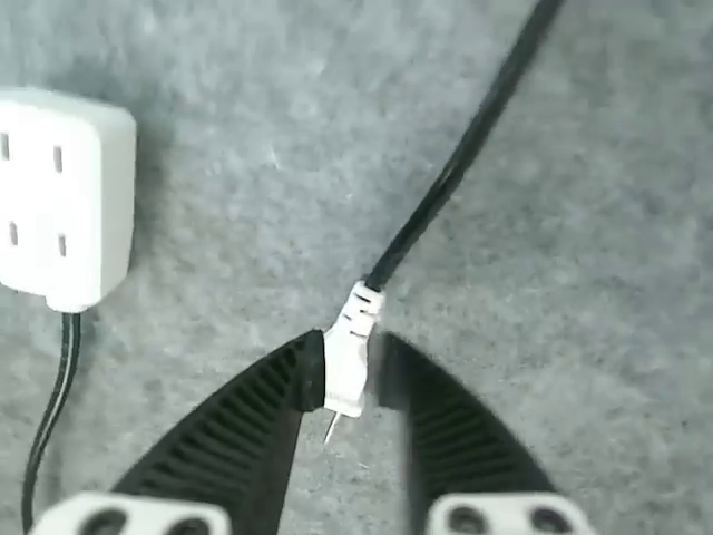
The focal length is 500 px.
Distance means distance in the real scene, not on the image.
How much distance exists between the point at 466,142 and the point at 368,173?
2.8cm

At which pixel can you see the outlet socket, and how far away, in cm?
(62, 200), 12.3 cm

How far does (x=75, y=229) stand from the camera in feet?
0.41

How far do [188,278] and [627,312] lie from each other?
136 millimetres

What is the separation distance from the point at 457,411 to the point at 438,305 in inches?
2.33

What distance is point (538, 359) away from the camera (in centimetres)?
16.4

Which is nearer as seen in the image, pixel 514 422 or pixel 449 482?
pixel 449 482

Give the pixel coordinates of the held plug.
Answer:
[342, 375]

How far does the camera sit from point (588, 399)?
170 millimetres

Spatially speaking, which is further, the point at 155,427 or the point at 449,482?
the point at 155,427

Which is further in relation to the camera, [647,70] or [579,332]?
[579,332]

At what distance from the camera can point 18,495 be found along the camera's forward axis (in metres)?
0.19

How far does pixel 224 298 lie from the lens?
157 millimetres

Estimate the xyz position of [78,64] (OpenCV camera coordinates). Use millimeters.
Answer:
(-71, -52, 132)

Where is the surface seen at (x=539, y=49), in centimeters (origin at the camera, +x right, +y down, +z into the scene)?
(4.8, -5.4, 12.9)

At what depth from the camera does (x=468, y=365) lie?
0.17 m

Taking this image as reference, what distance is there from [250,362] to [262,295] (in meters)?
0.03

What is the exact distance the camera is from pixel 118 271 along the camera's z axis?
0.14m

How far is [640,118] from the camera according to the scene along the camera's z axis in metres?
0.14
